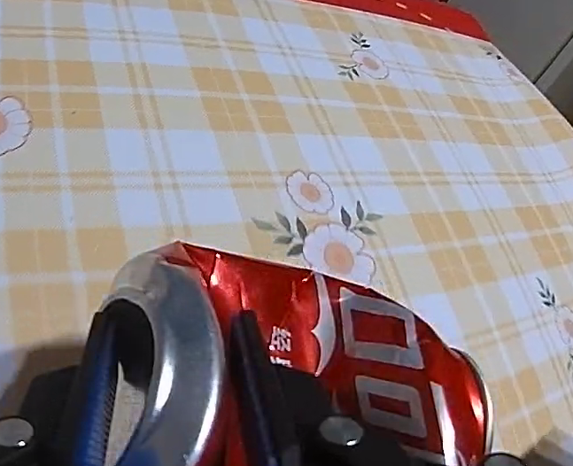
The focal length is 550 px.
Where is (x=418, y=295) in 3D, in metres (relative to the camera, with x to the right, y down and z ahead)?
(0.068, 0.032, 0.272)

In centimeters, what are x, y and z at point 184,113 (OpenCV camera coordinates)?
(-5.1, -6.1, 27.2)

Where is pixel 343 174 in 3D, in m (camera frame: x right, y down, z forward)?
(0.031, -0.032, 0.298)

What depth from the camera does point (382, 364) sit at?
13.7 cm

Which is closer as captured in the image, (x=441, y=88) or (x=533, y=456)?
(x=533, y=456)

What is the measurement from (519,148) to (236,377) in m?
0.376

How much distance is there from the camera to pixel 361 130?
0.327 metres

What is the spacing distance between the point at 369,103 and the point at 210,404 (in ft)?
0.927

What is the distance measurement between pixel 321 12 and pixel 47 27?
0.210m

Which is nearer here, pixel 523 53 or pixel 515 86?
pixel 515 86

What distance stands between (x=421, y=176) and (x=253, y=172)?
116 millimetres

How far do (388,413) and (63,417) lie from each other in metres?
0.078

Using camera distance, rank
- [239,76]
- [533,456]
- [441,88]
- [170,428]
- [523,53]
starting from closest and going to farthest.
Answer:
[170,428]
[533,456]
[239,76]
[441,88]
[523,53]

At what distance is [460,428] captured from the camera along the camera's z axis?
13.4 cm

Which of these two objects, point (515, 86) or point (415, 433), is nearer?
point (415, 433)

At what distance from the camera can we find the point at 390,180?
1.025 ft

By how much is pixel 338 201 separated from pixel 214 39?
0.127 meters

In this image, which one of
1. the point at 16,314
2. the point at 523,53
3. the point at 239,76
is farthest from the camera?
the point at 523,53

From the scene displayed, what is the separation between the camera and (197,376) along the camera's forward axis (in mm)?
102

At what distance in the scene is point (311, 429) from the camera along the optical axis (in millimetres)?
88

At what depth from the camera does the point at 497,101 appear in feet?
1.433

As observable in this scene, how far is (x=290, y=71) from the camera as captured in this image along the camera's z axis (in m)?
0.330

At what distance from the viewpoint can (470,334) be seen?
0.275 m
